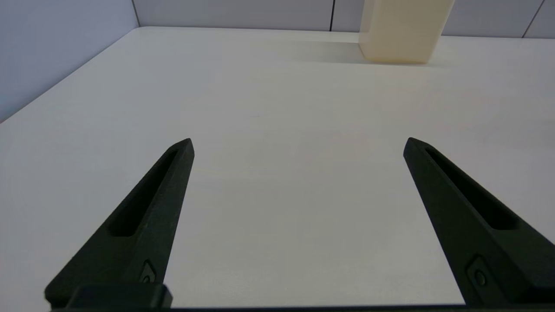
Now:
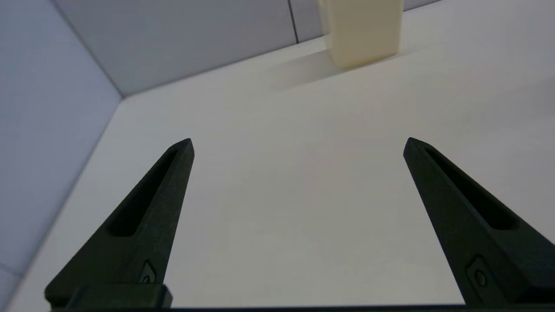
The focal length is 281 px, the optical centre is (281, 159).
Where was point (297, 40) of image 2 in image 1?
[331, 29]
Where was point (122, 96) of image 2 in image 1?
[139, 24]
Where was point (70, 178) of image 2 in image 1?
[58, 75]
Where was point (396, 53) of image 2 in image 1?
[426, 62]
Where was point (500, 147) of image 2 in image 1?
[517, 163]
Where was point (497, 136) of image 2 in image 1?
[515, 153]
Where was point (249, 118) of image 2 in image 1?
[266, 75]
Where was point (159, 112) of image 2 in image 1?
[174, 48]
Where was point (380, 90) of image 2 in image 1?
[405, 87]
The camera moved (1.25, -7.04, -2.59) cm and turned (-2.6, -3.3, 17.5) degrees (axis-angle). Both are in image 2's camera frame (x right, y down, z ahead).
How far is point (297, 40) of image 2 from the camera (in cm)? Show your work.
In image 1: (331, 29)
Lens distortion: small
Corrected for the turn = (331, 29) rotated by (2.6, 3.3, -17.5) degrees = (304, 0)
Disparity in y = 0 − 40 = -40 px
Pixels from centre = 0 − 159 = -159 px
Depth = (focal length × move down − pixels from centre × move ahead) ÷ disparity = (281 × (-7.04) − (-159) × (-2.59)) ÷ (-40) = (-1978.24 − 411.81) ÷ (-40) = -2390.05 ÷ (-40) = 59.8 cm
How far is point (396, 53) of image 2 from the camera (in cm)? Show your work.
In image 1: (426, 62)
Lens distortion: small
Corrected for the turn = (426, 62) rotated by (2.6, 3.3, -17.5) degrees = (410, 1)
Disparity in y = 1 − 53 = -52 px
Pixels from centre = 1 − 159 = -158 px
Depth = (focal length × move down − pixels from centre × move ahead) ÷ disparity = (281 × (-7.04) − (-158) × (-2.59)) ÷ (-52) = (-1978.24 − 409.22) ÷ (-52) = -2387.46 ÷ (-52) = 45.9 cm
